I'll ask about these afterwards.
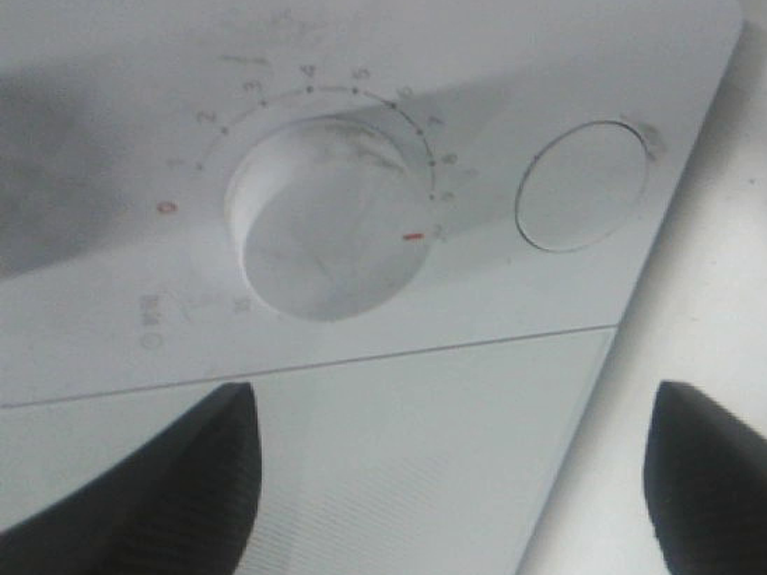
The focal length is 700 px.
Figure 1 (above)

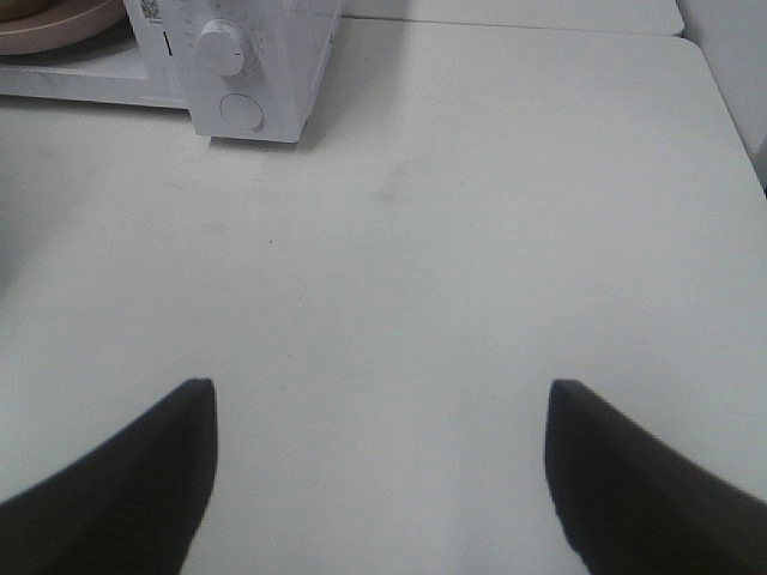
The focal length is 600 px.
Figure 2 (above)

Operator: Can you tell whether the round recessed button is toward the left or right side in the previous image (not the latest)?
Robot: Right.
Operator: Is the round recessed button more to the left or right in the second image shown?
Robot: Left.
